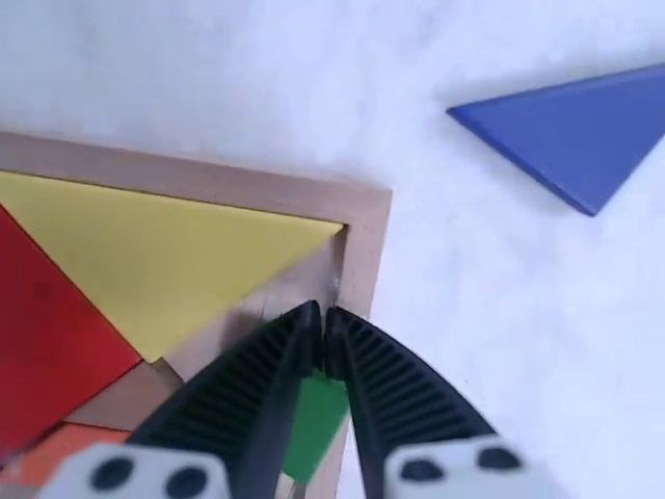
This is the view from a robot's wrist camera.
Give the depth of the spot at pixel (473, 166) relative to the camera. 13.6 cm
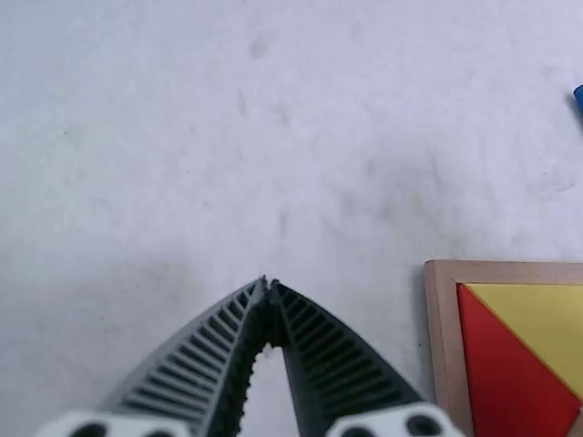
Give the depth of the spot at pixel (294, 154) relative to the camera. 16.6 cm
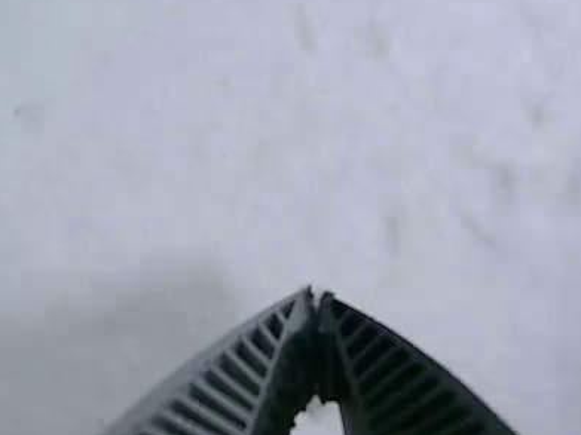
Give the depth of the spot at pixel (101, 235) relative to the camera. 14.5 cm
